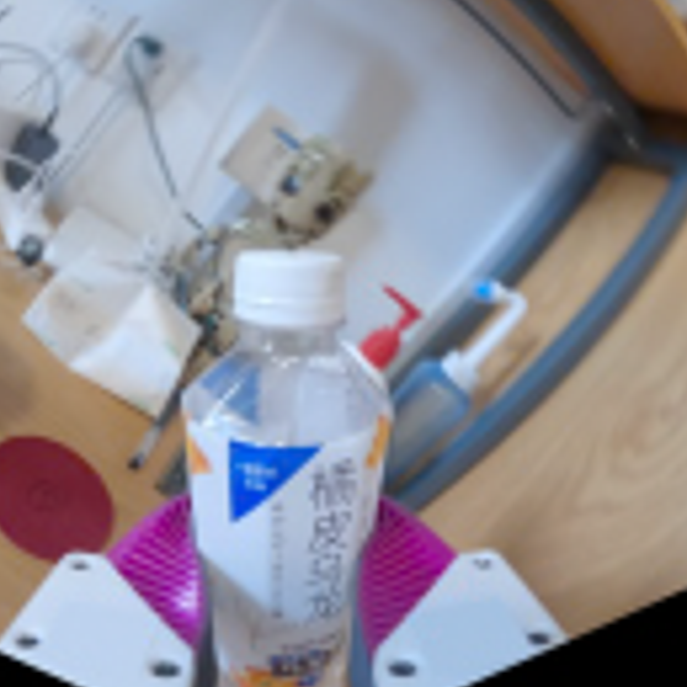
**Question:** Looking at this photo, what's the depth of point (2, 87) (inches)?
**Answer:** 14.9 inches or so.

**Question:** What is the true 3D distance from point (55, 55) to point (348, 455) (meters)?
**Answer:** approx 0.550 meters

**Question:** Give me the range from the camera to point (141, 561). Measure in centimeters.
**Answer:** Around 9.6 centimeters.

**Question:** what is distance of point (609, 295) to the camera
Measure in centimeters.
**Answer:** Somewhere near 36.8 centimeters.

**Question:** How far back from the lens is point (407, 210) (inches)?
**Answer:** 20.9 inches.

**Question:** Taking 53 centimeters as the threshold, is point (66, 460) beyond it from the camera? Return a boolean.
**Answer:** False

